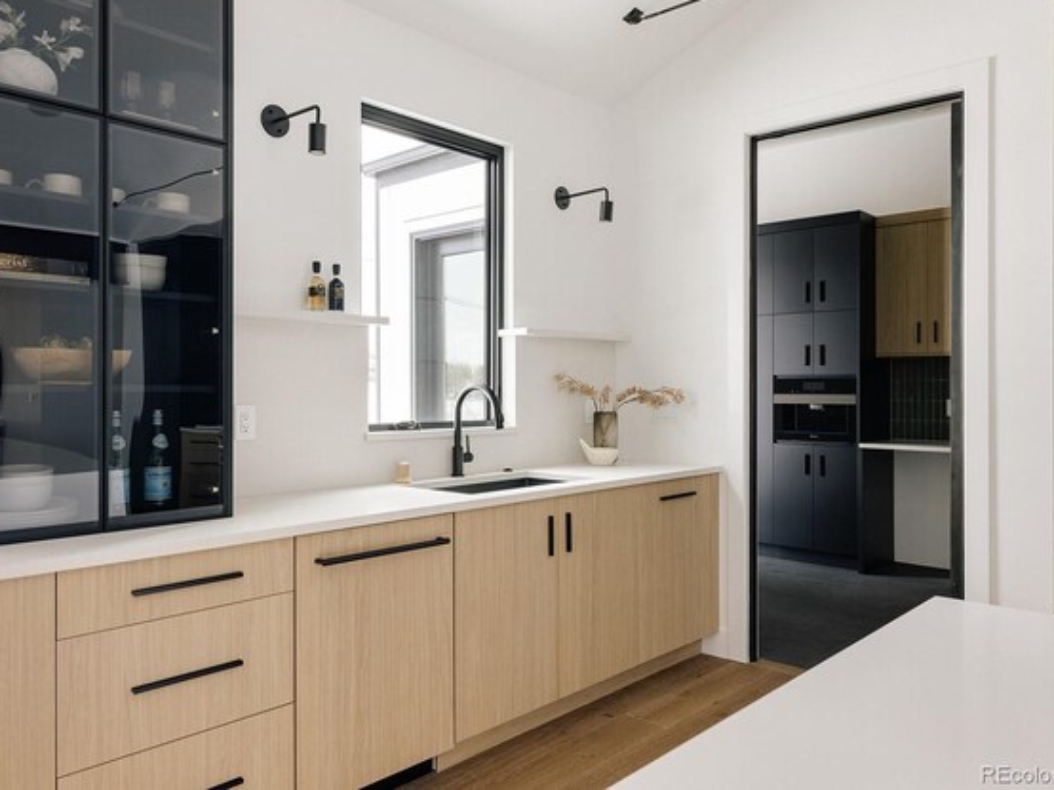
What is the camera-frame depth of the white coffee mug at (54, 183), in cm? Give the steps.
Edges: (25, 182), (83, 191)
Real size across the view ≈ 14.2 cm
Size in pixels = √((83 - 25)² + (191 - 182)²) = 59 px
Focal length ≈ 820 px
Depth = focal length × real size / size in pixels = 820 × 14.2 / 59 = 197.4 cm
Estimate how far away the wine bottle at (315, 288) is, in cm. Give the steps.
Edges: (316, 260), (316, 310)
Real size across the view ≈ 17.6 cm
Size in pixels = 310 - 260 = 50 px
Depth = focal length × real size / size in pixels = 820 × 17.6 / 50 = 288.6 cm
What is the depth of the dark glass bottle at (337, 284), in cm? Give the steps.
Edges: (336, 262), (336, 311)
Real size across the view ≈ 17.3 cm
Size in pixels = 311 - 262 = 49 px
Depth = focal length × real size / size in pixels = 820 × 17.3 / 49 = 289.5 cm
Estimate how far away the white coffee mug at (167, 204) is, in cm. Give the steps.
Edges: (149, 200), (190, 206)
Real size across the view ≈ 11.1 cm
Size in pixels = √((190 - 149)² + (206 - 200)²) = 41 px
Depth = focal length × real size / size in pixels = 820 × 11.1 / 41 = 222.0 cm
